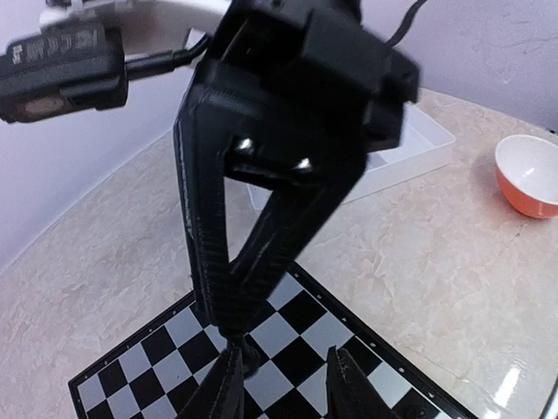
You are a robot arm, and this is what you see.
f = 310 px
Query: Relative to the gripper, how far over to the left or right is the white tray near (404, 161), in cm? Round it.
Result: 14 centimeters to the right
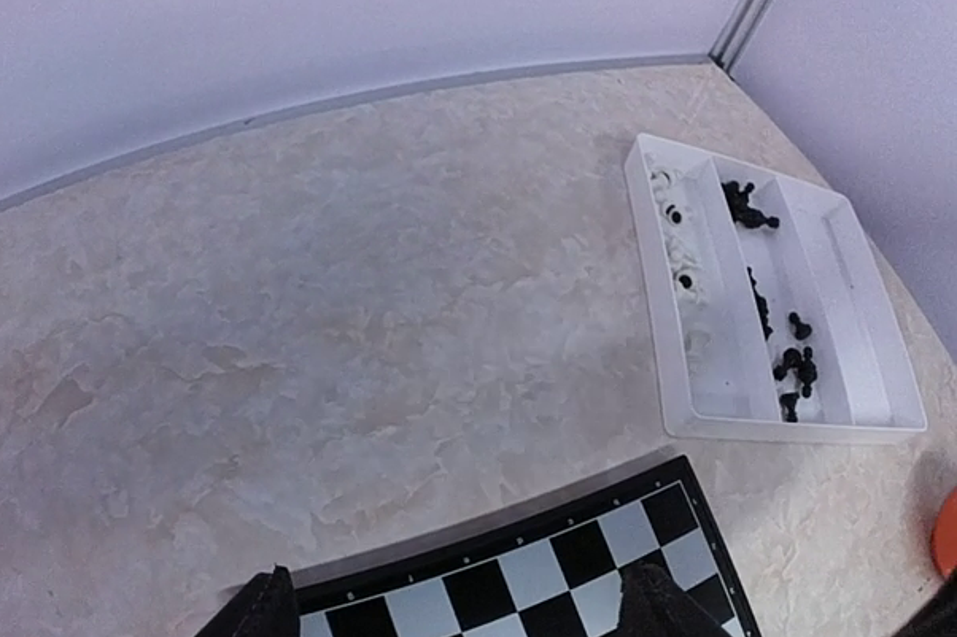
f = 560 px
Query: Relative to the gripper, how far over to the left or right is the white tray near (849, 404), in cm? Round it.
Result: 31 centimeters to the right
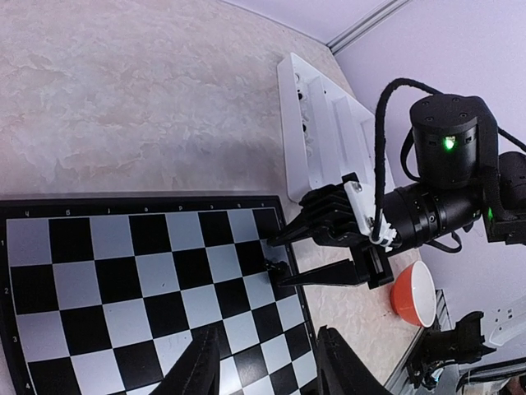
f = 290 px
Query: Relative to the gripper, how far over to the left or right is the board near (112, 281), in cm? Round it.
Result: 11 centimeters to the left
